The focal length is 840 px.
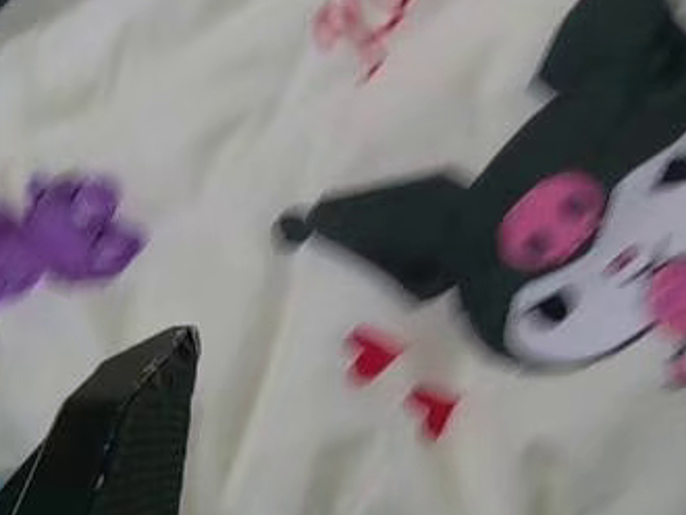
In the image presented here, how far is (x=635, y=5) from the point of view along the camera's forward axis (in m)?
0.356

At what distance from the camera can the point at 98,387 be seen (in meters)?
0.093

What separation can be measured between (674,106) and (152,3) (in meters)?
0.289

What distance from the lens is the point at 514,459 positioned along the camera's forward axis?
28.6cm

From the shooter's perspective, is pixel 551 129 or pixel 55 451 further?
pixel 551 129

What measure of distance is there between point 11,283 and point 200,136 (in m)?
0.113

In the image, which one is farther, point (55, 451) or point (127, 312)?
point (127, 312)

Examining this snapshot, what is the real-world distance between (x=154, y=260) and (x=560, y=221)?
0.585ft

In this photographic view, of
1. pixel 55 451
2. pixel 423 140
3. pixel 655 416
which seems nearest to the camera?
pixel 55 451

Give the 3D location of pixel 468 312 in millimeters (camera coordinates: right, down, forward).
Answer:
(48, 21, 321)

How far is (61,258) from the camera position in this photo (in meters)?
0.399

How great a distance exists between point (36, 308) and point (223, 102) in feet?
0.442

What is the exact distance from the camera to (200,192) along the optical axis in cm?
40.0

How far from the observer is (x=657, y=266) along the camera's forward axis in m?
0.293

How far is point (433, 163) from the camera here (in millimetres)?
367

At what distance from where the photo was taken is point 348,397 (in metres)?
0.317

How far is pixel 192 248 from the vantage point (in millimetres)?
381

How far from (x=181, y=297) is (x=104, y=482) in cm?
28.9

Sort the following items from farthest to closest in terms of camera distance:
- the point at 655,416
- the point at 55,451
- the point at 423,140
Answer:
the point at 423,140
the point at 655,416
the point at 55,451

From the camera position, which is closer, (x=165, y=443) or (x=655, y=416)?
(x=165, y=443)

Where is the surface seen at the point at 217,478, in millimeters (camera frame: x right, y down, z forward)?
(-47, 83, 321)

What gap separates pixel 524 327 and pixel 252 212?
139mm

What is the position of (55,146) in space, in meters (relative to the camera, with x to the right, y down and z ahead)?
(-0.148, -0.058, 0.439)
